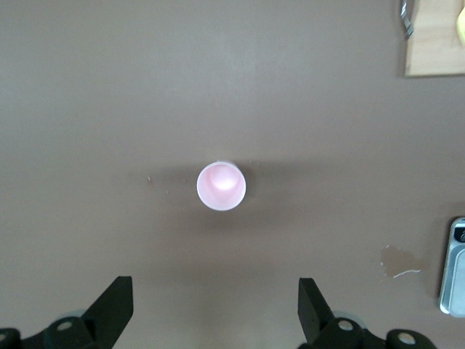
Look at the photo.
If the jaws kept going straight ahead, would they pass within 0.44 inches of the cup located at (221, 186)? (Y/N)
=> N
How much more must the gripper move forward for its fingers to be level with the cup located at (221, 186)? (in inches)
=> 13.9 inches
